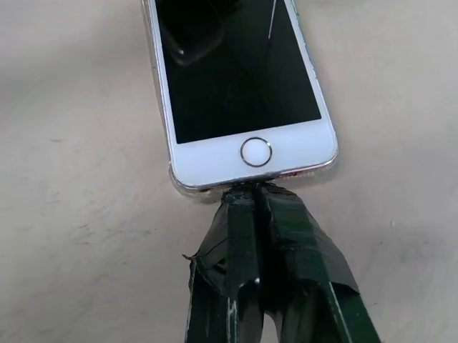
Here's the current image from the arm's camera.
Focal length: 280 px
> Work out the camera-relative left/right, up/down and forward/back move that takes the round home button at (256, 149) to the spot where the white smartphone at (244, 111) is.
left by 0.4 centimetres, then up by 1.4 centimetres, then forward by 0.3 centimetres
> Is the round home button less wide than 2.6 centimetres? Return a boolean.
true
